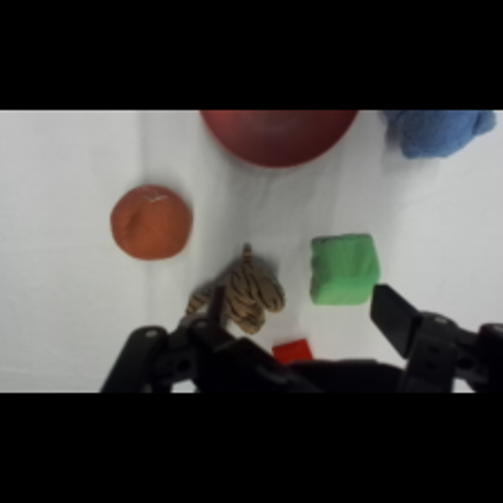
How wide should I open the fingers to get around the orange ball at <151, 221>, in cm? 9.2 centimeters.
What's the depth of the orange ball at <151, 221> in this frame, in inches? 12.1 inches.
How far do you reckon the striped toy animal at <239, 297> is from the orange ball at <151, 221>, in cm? 14.0 centimeters.
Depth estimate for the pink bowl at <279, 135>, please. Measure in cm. 33.7 centimeters.
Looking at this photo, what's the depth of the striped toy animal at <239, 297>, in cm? 34.8 centimeters.
